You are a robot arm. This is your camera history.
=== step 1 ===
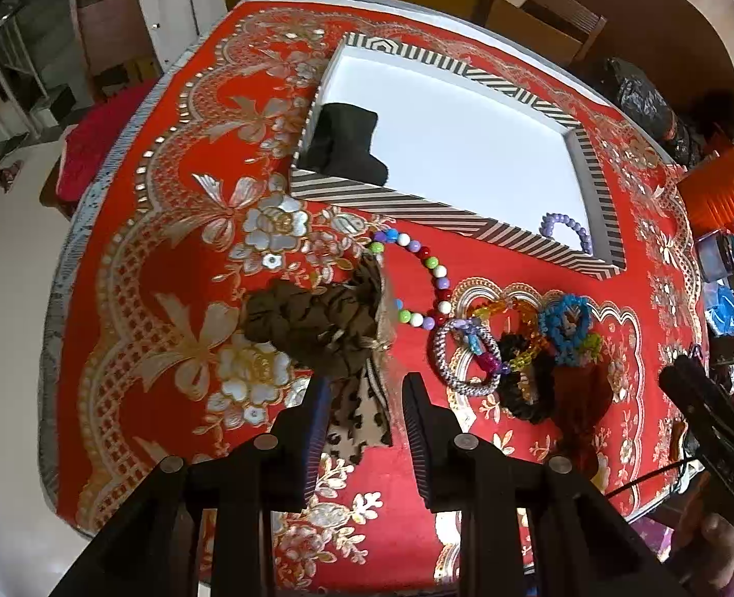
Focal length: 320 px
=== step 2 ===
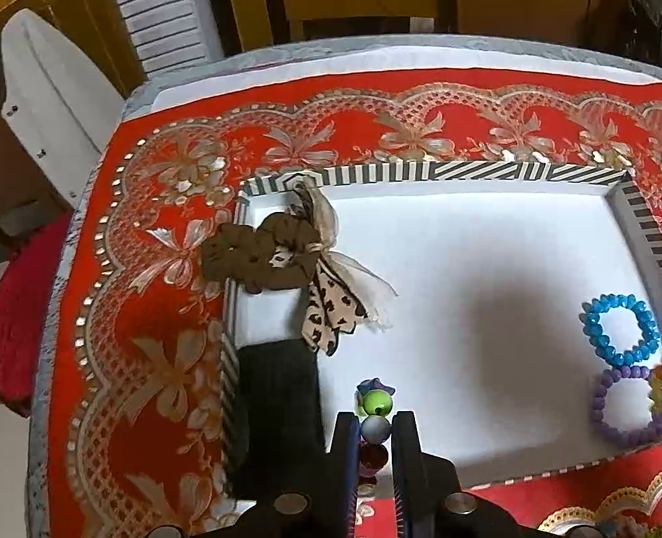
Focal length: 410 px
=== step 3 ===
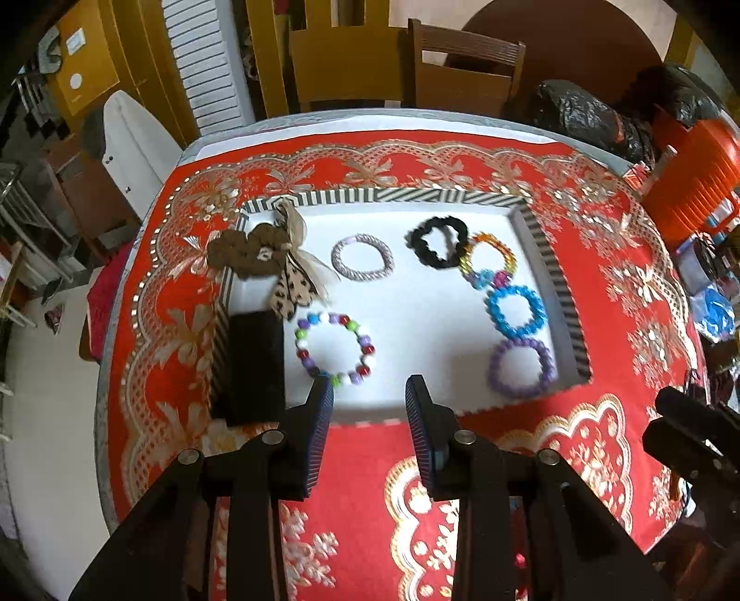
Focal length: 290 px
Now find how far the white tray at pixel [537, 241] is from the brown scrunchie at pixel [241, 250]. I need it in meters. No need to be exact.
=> 0.31 m
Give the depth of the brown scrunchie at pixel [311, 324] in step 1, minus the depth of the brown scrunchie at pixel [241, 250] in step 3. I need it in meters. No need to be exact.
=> -0.05 m
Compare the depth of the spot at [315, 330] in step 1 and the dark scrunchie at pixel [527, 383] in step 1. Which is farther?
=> The dark scrunchie at pixel [527, 383] in step 1
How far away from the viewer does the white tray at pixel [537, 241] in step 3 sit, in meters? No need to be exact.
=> 0.28 m
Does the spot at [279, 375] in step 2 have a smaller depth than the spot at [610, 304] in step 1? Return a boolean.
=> True
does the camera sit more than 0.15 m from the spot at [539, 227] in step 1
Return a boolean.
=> True
